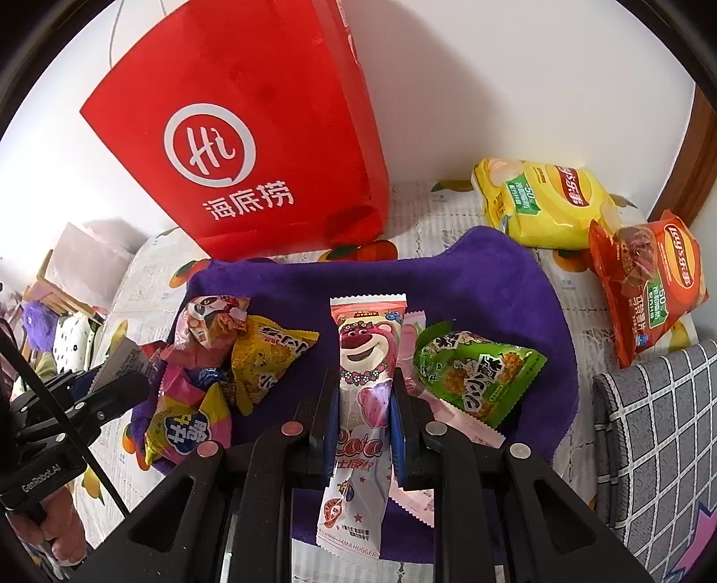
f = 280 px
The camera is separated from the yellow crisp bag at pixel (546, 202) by 20.3 centimetres.
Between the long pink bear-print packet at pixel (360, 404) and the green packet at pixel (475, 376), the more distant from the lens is the green packet.
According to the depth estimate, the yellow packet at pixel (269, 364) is 19.0 centimetres from the camera.
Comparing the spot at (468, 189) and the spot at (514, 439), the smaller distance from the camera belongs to the spot at (514, 439).
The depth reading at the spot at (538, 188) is 20.6 centimetres.
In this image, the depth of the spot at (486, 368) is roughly 14.7 centimetres.
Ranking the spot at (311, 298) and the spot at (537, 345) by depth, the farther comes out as the spot at (311, 298).
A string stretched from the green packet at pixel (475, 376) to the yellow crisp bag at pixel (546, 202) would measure 18.0 centimetres.
